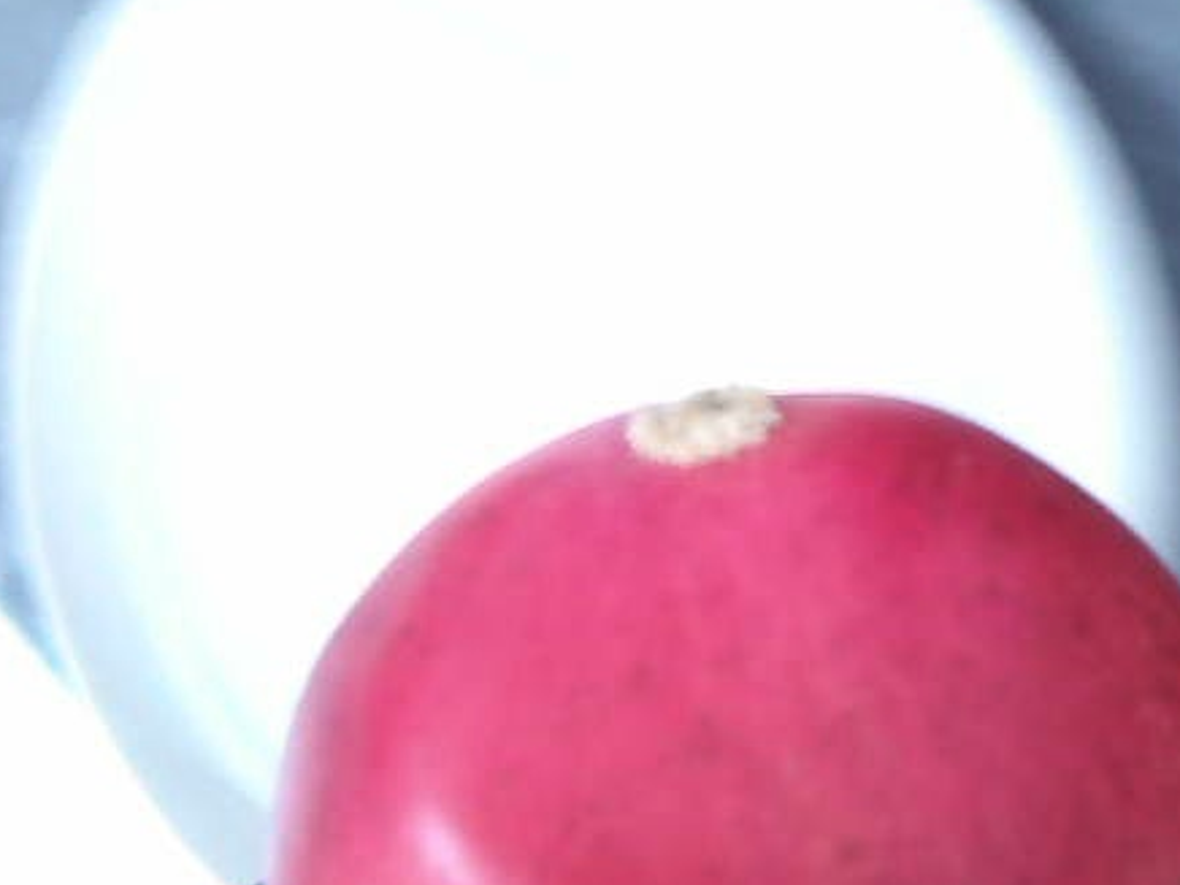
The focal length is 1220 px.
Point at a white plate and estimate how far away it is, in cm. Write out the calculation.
Position in the image: (393, 201)
Opposite edges: (15, 476), (1083, 100)
Size in the image = sqrt((1083 - 15)^2 + (476 - 100)^2) = 1132 px
True size: about 19.5 cm
Depth = focal length * true size / size in the image = 1220 * 19.5 / 1132 = 21.0 cm
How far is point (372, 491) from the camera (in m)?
0.225
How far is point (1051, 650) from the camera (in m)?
0.077
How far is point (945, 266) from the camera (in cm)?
19.1
